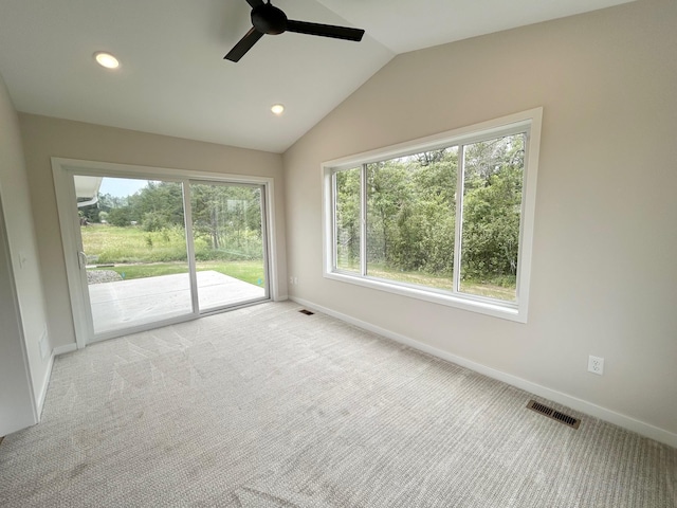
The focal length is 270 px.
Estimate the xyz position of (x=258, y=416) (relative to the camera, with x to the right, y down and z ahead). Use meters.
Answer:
(-0.55, 1.12, 1.87)

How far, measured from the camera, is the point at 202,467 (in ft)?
4.85

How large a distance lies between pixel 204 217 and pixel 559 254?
388cm

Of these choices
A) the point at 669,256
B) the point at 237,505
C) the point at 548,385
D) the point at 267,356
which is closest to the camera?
the point at 237,505

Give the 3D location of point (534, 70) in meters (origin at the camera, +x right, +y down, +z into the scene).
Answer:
(1.36, -1.28, 1.88)

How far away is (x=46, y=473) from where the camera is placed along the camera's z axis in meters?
1.45

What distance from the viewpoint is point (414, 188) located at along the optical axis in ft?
9.46

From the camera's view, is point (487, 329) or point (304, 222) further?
point (304, 222)

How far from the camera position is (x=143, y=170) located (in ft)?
10.3

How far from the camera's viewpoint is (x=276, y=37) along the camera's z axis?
2.23 m

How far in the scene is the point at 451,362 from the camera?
2.54m

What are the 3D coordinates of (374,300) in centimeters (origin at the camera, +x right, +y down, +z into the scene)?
(43, 54, 319)

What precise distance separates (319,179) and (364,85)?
1.24m

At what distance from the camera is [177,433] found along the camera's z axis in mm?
1724

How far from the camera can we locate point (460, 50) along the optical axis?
2.23 meters

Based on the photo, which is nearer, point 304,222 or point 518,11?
point 518,11

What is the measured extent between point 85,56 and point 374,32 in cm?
228

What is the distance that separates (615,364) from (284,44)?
3.40 metres

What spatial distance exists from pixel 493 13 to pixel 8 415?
4121 millimetres

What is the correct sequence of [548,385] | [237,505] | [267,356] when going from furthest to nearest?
[267,356] → [548,385] → [237,505]

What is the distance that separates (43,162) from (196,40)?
1931 mm

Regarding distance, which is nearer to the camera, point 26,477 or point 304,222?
point 26,477

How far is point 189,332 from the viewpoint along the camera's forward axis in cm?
326
